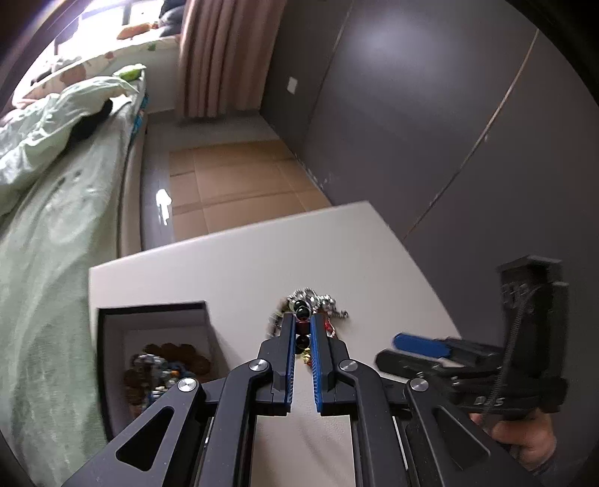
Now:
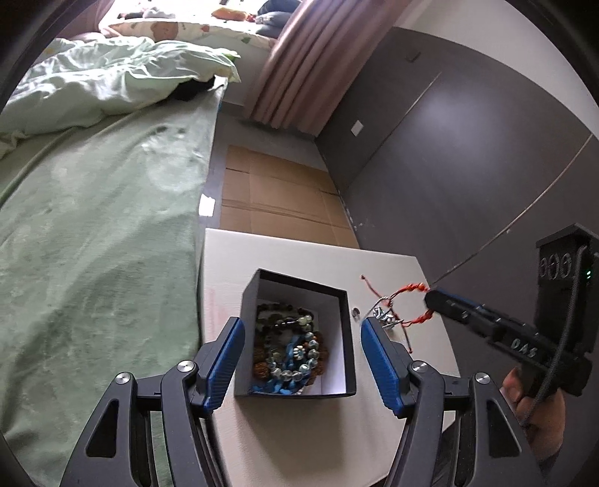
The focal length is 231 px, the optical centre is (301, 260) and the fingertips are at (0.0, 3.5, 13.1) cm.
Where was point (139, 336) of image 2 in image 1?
[61, 392]
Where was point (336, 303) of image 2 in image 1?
[203, 315]
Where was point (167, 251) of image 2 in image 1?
[65, 305]
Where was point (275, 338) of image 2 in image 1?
[147, 374]
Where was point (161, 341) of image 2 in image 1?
[74, 393]
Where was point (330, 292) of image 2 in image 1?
[186, 304]
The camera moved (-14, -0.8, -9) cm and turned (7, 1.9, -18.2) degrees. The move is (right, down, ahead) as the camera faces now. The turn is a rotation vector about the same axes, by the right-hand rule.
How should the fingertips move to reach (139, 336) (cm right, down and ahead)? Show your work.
Match in image 1: (61, 392)
Lens distortion: too large to triangulate
Depth ≈ 17.5 cm
Right of the camera ≈ -15.7 cm
Down from the camera ≈ 7.4 cm
From the fingertips = (right, down, depth) − fingertips = (-15.7, 7.4, 17.5) − (0.0, 3.5, 13.1) = (-15.7, 3.9, 4.4) cm
Between the fingers? no
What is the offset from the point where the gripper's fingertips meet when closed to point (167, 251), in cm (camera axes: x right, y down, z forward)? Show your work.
Match in image 1: (65, 305)
Lens distortion: too large to triangulate
Depth ≈ 24.1 cm
Right of the camera ≈ -15.8 cm
Down from the camera ≈ -1.1 cm
From the fingertips = (right, down, depth) − fingertips = (-15.8, -1.1, 24.1) − (0.0, 3.5, 13.1) = (-15.8, -4.6, 11.0) cm
Between the fingers? no
